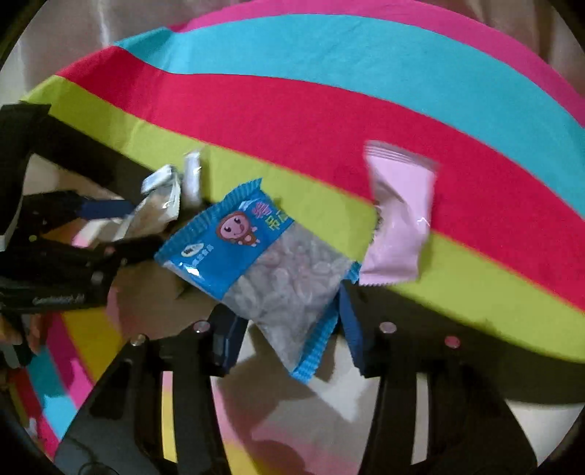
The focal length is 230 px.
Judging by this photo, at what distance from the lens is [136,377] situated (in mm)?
48

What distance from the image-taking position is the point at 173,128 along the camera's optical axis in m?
0.170

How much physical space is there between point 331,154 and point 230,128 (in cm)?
7.7

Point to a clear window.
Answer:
[263,255]

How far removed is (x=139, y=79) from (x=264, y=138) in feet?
0.629

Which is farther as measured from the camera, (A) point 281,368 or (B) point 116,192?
(B) point 116,192

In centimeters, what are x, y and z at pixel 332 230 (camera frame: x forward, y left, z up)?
(12.7, -2.1, -0.1)

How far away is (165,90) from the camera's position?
0.174 metres

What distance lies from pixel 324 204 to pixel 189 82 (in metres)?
0.174

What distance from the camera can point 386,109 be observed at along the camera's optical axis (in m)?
0.109

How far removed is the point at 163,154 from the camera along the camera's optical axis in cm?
17.0

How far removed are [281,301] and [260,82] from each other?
5.74 inches

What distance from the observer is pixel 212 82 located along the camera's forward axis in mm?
150

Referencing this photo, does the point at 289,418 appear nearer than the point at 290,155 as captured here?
Yes

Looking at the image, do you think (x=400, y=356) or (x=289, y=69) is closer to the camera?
(x=400, y=356)

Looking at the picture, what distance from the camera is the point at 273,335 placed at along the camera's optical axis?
10.0 centimetres

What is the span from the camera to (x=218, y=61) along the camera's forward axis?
0.476 feet

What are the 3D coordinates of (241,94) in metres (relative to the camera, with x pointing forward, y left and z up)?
(0.141, 0.040, 0.099)

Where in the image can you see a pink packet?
[398, 216]

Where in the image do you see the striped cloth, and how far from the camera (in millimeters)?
(329,121), 122 millimeters
